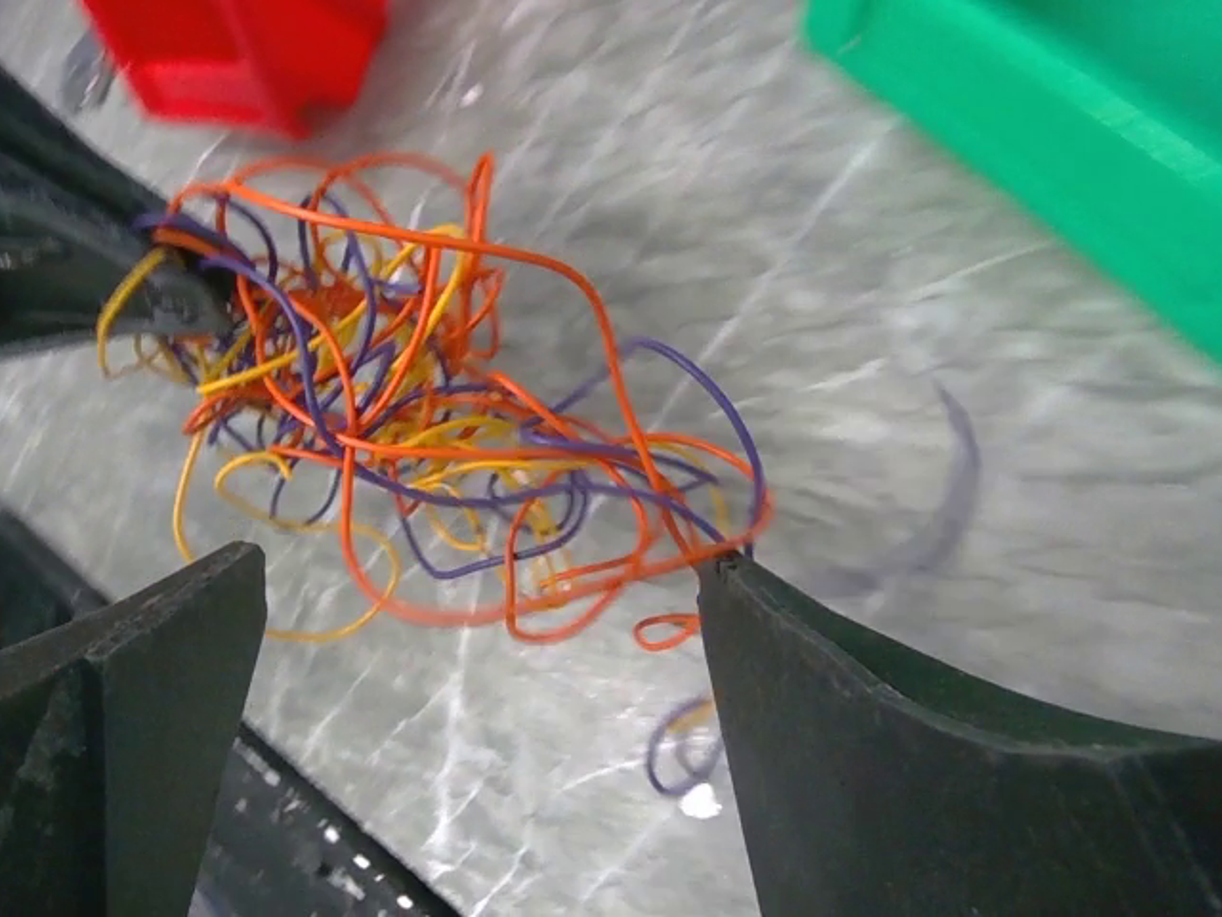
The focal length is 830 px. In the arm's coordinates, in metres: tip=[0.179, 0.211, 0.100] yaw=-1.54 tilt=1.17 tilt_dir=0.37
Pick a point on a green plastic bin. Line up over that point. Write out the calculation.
Green plastic bin: at (1121, 104)
Spot straight below the gripper: (708, 575)
Error right in the image ≈ 0.101 m
Error up in the image ≈ 0.077 m
Image right, in the arm's axes = (cos(yaw), sin(yaw)) = (cos(-1.54), sin(-1.54)) = (0.031, -1.000)
Image up, in the arm's axes = (-sin(yaw), cos(yaw)) = (1.000, 0.031)
Move = error right × image right + error up × image up = 0.101 × (0.031, -1.000) + 0.077 × (1.000, 0.031) = (0.080, -0.099) m
New position = tip + move = (0.179, 0.211) + (0.080, -0.099) = (0.259, 0.112) m
Distance to move = √(0.080² + (-0.099)²) = 0.127 m
Lined up before the move (within 0.02 m)? 0.127 ≥ 0.02, so no
